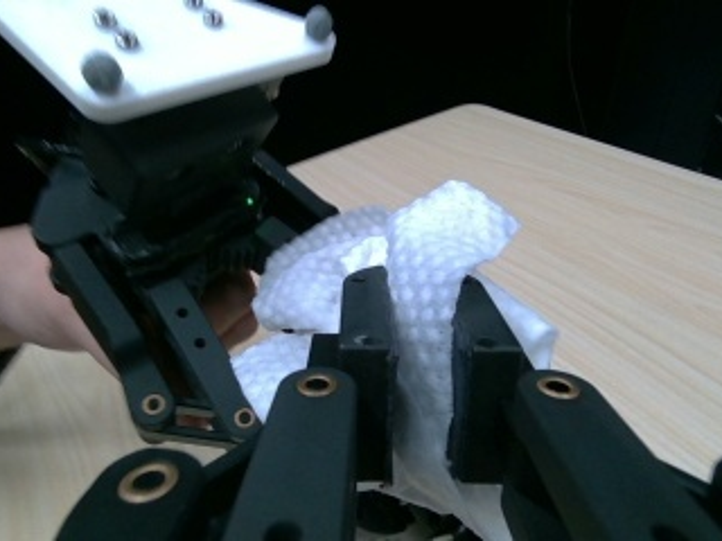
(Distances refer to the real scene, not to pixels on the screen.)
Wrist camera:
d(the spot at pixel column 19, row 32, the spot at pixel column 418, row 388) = 0.109 meters.
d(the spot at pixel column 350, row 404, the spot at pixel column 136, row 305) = 0.100 meters.
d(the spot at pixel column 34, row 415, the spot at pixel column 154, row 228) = 0.236 meters.
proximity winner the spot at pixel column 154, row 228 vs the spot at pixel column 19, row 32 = The spot at pixel column 19, row 32.
